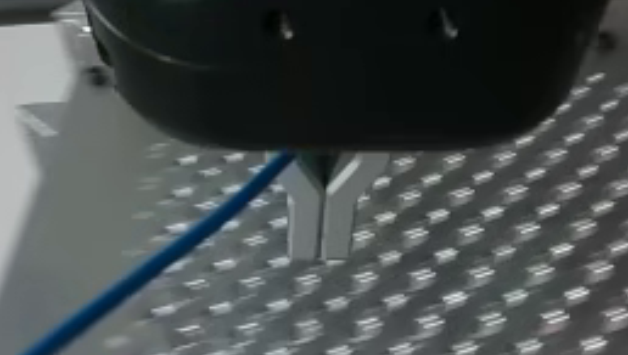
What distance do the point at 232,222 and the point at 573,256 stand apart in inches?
4.90

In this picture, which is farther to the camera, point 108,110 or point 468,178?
point 108,110

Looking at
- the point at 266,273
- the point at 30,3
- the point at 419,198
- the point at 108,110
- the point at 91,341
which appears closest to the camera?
the point at 91,341

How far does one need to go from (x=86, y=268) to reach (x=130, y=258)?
0.054 feet

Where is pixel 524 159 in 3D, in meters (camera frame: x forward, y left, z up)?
(0.306, -0.085, 0.007)

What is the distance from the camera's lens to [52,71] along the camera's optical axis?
40.1cm

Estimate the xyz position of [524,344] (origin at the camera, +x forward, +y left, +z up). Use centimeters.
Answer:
(24.1, -6.7, -5.4)

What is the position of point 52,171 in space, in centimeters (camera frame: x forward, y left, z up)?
(31.2, 11.2, 0.3)

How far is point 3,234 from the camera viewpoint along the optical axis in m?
0.31

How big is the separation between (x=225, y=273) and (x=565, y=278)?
0.12m

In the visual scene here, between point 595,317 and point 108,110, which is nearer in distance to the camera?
point 595,317

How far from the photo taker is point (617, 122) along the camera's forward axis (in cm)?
32.1

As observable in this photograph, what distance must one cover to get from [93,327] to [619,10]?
29.6cm

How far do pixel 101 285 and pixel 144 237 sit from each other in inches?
1.06

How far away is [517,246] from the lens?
0.890 feet

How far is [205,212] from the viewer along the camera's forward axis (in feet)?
0.95

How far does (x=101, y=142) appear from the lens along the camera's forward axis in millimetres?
325

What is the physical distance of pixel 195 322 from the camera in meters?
0.25

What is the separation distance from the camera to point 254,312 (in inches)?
9.95

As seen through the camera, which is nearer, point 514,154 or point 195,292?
point 195,292

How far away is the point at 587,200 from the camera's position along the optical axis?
288mm

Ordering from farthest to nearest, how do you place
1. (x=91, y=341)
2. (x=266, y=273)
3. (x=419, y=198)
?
(x=419, y=198), (x=266, y=273), (x=91, y=341)

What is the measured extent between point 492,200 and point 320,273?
75mm
